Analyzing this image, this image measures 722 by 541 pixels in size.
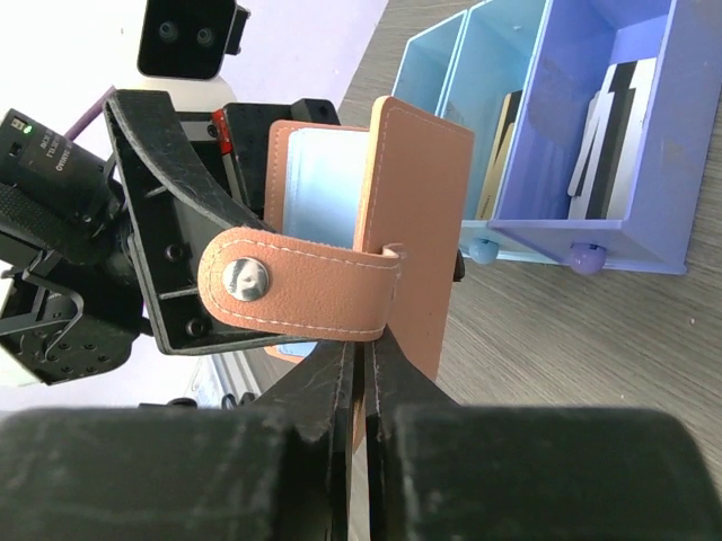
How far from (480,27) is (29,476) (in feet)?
1.262

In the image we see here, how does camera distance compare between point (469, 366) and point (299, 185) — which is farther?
point (469, 366)

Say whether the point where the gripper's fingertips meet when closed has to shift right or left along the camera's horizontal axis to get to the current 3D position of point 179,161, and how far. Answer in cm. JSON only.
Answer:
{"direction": "left", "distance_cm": 6.3}

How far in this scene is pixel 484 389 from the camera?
333 mm

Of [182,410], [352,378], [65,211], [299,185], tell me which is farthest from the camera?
[65,211]

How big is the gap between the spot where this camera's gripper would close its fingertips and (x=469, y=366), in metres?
0.221

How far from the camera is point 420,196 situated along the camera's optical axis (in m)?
0.130

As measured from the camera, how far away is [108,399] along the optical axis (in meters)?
0.762

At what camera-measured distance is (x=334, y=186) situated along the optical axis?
0.146 meters

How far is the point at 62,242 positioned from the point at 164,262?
104 mm

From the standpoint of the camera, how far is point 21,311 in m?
0.290

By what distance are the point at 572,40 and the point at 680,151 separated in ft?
0.346

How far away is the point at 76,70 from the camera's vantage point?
0.580m

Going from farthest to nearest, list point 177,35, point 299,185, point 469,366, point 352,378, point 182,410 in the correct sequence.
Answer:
point 469,366 → point 177,35 → point 299,185 → point 352,378 → point 182,410

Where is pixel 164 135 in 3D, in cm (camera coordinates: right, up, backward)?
(-7.0, 4.8, -17.3)

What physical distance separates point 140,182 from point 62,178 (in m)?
0.091

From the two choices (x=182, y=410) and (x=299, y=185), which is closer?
(x=182, y=410)

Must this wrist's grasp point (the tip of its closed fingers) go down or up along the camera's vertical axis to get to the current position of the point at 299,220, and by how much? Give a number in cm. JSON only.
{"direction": "up", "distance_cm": 3.3}

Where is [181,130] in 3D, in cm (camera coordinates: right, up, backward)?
(-6.5, 5.1, -17.8)

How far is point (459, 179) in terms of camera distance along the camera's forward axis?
0.138 m

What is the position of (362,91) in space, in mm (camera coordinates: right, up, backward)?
(2, 224, -611)

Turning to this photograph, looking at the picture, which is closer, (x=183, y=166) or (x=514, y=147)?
(x=183, y=166)

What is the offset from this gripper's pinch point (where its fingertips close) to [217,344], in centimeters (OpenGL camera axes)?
(-5.4, -1.0, -3.5)

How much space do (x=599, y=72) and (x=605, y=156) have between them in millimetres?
69

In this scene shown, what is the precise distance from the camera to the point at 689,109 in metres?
0.237

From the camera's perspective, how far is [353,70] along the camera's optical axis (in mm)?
650
